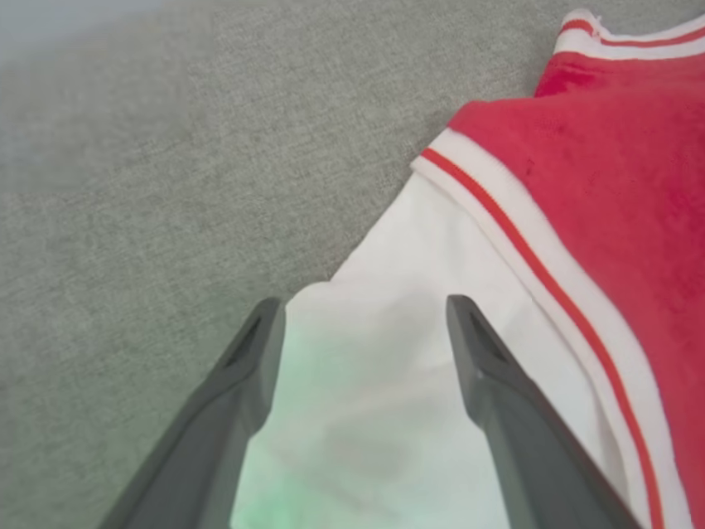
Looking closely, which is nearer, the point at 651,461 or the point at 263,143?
the point at 651,461

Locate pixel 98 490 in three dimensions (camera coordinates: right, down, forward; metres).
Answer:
(-0.080, 0.071, 0.133)

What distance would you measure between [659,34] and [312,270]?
187mm

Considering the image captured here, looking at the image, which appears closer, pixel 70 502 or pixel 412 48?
pixel 70 502

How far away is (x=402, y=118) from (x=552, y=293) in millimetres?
86

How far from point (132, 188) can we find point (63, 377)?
0.07 m

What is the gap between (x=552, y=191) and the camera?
144mm

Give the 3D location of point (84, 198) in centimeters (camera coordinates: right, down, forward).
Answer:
(-10.0, -2.5, 15.3)

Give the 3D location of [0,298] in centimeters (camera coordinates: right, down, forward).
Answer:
(-12.5, 1.2, 14.7)

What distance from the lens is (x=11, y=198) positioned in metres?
0.15

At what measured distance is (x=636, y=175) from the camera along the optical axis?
0.473ft

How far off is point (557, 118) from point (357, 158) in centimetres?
7.8

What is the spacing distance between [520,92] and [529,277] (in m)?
0.08

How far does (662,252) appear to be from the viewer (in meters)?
0.14

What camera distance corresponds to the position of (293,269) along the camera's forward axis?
0.474 feet

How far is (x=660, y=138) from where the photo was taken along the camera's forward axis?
14.4 centimetres

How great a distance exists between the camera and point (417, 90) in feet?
0.53

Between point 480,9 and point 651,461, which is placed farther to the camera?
point 480,9

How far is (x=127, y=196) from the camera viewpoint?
0.501 ft

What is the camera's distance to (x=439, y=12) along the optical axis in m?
0.17
